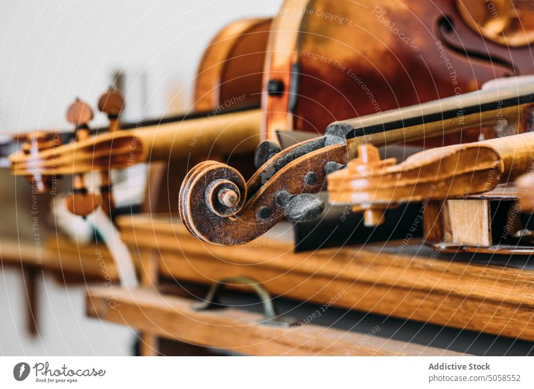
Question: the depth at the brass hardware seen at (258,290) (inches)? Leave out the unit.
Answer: 27.2

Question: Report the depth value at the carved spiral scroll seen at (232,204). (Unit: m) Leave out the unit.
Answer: 0.517

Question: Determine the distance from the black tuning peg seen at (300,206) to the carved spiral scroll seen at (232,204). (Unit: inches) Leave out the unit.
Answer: 1.6

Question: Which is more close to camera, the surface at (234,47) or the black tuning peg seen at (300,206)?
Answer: black tuning peg seen at (300,206)

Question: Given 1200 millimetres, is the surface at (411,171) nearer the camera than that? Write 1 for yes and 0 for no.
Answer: 1

